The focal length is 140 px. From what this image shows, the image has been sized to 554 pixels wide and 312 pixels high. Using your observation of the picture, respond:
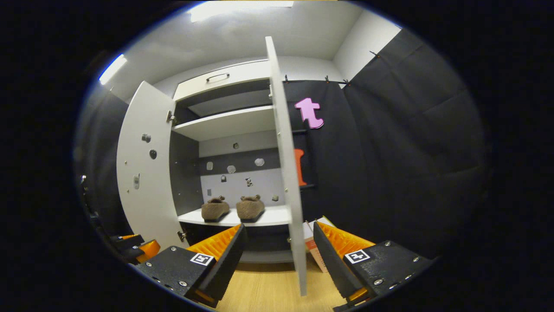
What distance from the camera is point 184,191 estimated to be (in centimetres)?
55.7

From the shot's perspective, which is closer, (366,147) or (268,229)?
(268,229)

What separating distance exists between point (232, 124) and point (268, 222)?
0.497 m

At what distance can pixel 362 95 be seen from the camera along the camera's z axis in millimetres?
871

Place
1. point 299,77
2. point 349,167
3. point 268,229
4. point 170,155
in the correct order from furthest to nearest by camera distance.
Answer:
point 299,77 > point 349,167 > point 268,229 > point 170,155

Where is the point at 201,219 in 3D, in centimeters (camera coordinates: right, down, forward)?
(-31.4, 28.2, 45.6)

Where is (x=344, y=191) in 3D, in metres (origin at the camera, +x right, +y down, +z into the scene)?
(0.472, 0.256, 0.876)

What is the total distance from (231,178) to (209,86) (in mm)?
568

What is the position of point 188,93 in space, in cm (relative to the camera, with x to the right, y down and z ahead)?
(-43.5, -36.4, 49.6)

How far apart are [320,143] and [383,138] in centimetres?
48.3

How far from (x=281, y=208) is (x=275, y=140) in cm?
41.4

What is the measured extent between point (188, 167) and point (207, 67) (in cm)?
221.6

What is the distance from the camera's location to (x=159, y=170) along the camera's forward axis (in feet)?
1.308

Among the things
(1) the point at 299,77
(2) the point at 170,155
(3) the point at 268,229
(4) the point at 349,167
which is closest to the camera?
(2) the point at 170,155

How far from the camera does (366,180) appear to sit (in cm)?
88.5

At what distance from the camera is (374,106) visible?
2.568ft

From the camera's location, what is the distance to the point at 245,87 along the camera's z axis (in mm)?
554

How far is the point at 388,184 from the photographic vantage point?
73.2cm

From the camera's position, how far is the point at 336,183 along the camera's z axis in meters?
0.888

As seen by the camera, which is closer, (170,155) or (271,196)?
(170,155)

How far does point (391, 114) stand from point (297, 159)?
2.519ft

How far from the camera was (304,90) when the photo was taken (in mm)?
1046
